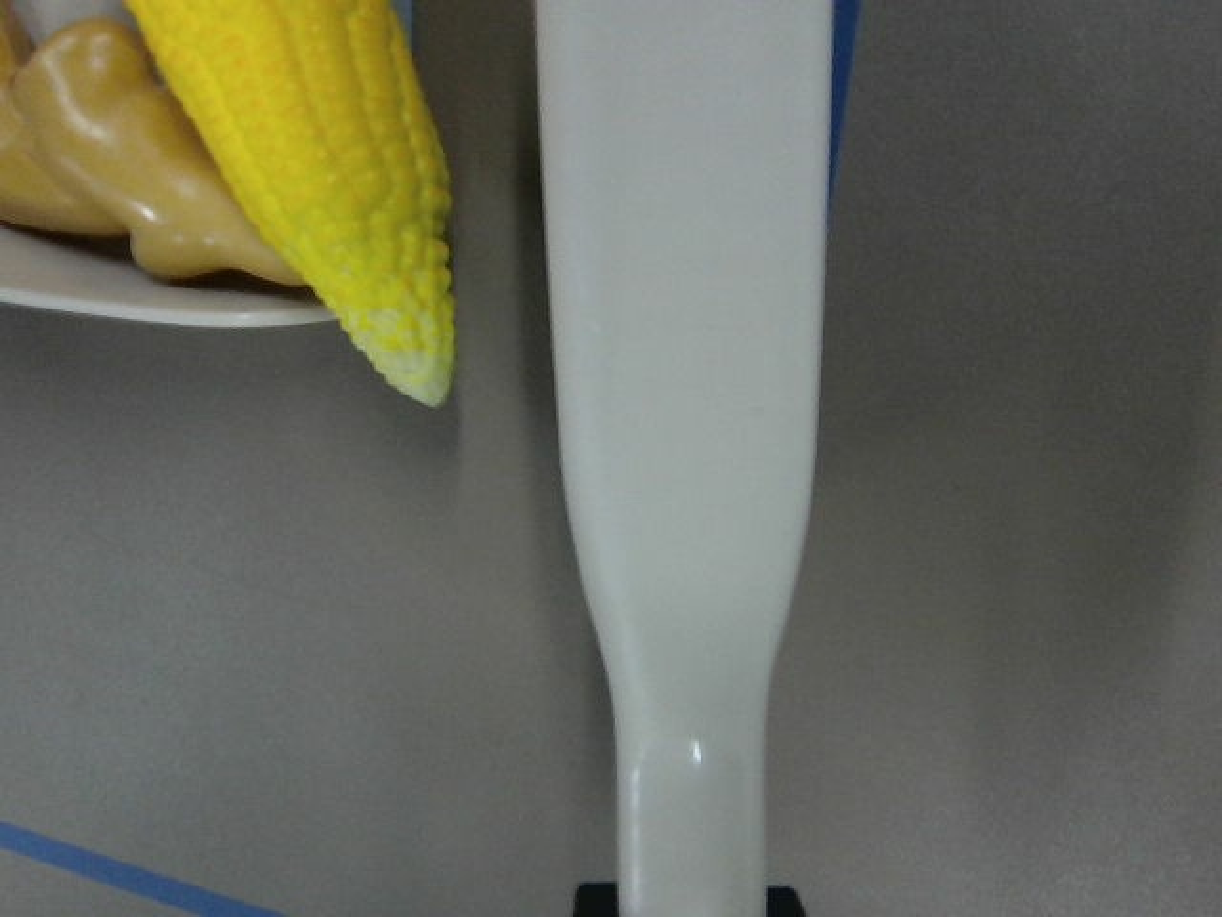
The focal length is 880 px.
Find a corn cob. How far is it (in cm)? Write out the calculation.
Position in the image: (298, 90)
Opposite edges: (253, 219), (431, 114)
Size in the image = √((431 - 253)² + (219 - 114)²) = 207 px
Physical size ≈ 3.9 cm
Depth = focal length · physical size / size in the image = 880 · 3.9 / 207 = 16.6 cm
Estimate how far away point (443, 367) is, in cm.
17.9
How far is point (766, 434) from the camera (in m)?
0.118
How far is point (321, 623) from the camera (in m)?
0.241
